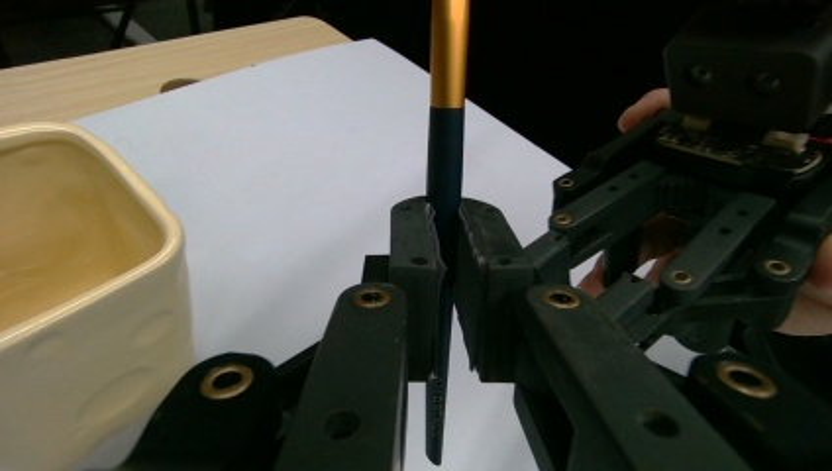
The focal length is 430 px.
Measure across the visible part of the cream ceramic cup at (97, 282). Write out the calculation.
Real size ≈ 12.2 cm
Edge pixels: (97, 140), (97, 442)
Size in the image = 442 - 140 = 302 px
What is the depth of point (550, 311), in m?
0.071
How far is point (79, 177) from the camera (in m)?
0.171
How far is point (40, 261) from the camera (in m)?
0.189
